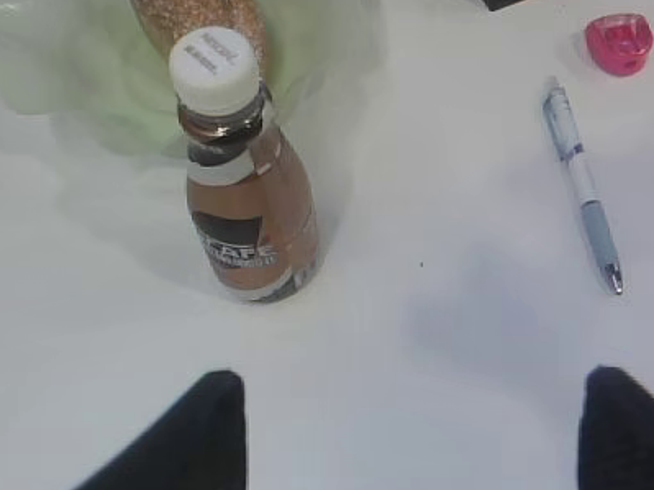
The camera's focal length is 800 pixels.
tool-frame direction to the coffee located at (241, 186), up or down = down
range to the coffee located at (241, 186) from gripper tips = 23 cm
